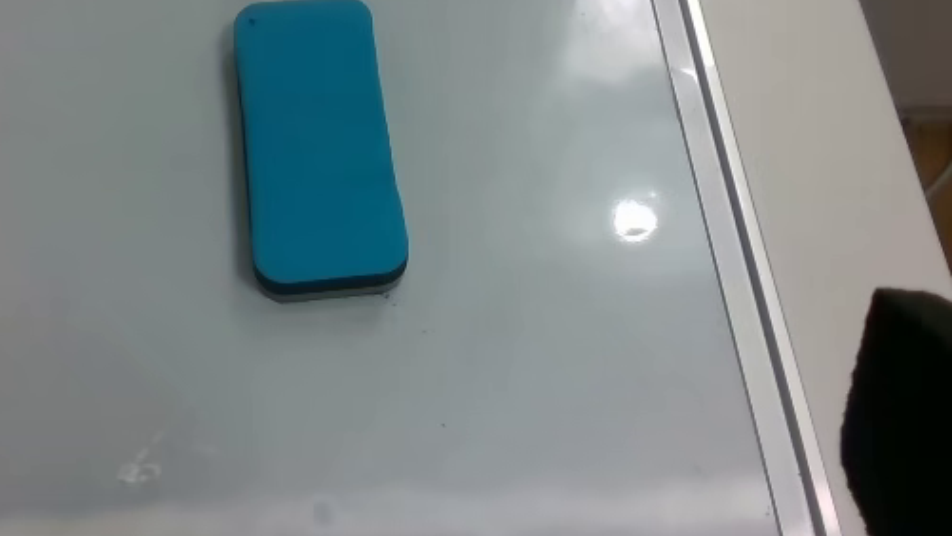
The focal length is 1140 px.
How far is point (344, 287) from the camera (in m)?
0.408
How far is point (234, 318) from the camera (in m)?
0.406
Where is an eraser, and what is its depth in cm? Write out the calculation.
Location: (316, 145)
Edges: (243, 154), (389, 140)
Size in pixels = √((389 − 243)² + (154 − 140)²) = 147 px
Physical size ≈ 5.5 cm
Distance = focal length × physical size / size in pixels = 1140 × 5.5 / 147 = 42.7 cm
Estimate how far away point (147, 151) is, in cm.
44.3
